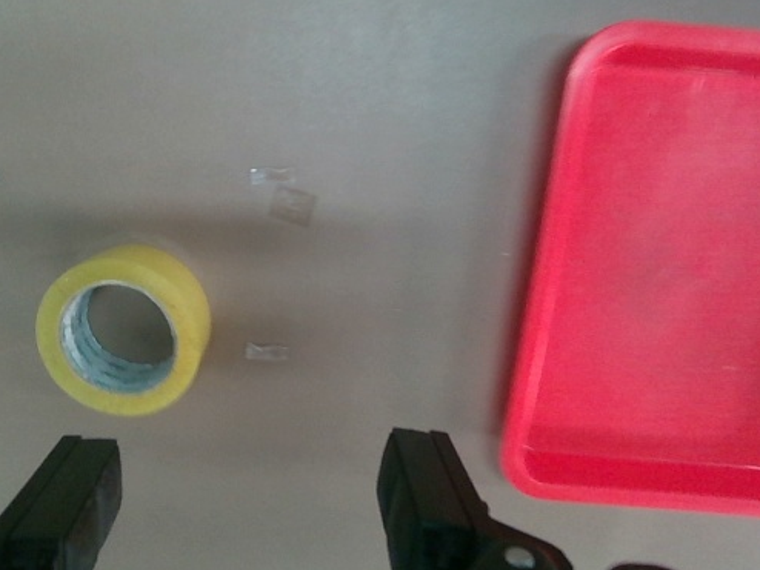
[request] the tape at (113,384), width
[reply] roughly 11.4 centimetres
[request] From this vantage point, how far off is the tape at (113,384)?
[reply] roughly 40.6 centimetres
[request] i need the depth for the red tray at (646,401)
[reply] roughly 44.2 centimetres
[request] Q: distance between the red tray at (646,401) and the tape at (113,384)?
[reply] roughly 39.0 centimetres
